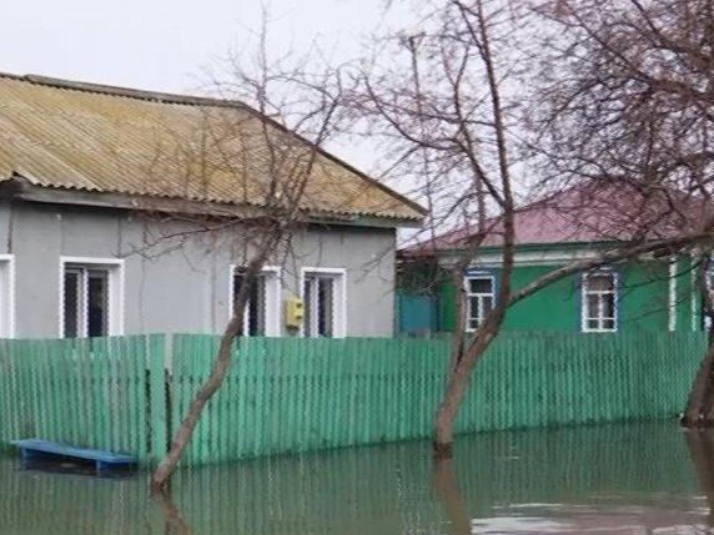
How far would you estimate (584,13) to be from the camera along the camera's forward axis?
1600 centimetres

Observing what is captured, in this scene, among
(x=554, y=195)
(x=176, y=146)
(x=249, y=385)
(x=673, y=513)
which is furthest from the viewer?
(x=176, y=146)

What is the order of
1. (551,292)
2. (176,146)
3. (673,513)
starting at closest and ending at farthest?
(673,513) → (176,146) → (551,292)

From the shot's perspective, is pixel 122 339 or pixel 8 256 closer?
pixel 122 339

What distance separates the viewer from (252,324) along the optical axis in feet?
65.9

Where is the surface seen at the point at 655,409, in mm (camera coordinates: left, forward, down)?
(-4166, 19416, 1994)

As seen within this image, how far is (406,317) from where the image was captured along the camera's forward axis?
1279 inches

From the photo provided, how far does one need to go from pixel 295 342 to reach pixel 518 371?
4.38 meters

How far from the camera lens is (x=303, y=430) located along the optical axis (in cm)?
1405

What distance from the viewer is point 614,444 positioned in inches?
629

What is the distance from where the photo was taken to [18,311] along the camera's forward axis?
16.8 metres

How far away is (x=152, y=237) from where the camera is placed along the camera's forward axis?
18.3 metres

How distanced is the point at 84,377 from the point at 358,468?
2776 millimetres

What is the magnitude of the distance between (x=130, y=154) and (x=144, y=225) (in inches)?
77.9

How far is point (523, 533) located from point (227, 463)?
4.08 metres

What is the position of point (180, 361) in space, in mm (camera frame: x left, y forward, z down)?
(1555, 11995, 823)

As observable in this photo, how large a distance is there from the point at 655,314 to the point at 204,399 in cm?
1914

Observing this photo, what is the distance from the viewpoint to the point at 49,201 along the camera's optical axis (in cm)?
1690

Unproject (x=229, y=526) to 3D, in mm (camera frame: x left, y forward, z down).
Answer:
(908, 9652, 1844)

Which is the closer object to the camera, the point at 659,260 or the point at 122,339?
the point at 122,339

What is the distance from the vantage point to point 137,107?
23.4m

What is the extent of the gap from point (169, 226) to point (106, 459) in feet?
22.1

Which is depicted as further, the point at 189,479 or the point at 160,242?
the point at 160,242
